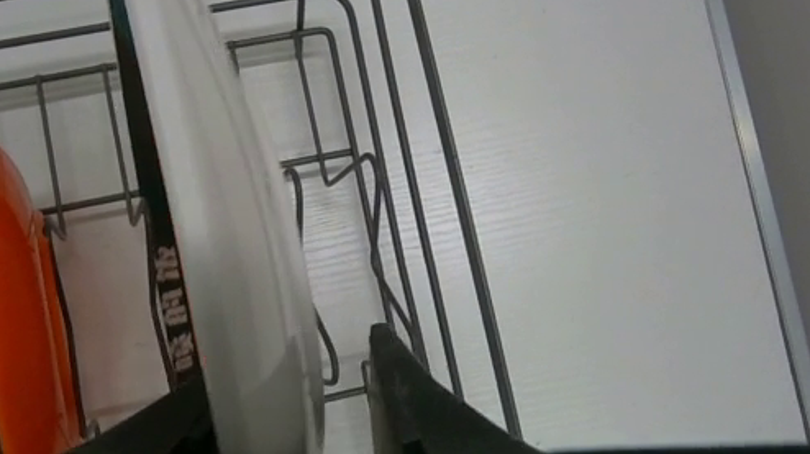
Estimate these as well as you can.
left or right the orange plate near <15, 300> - left
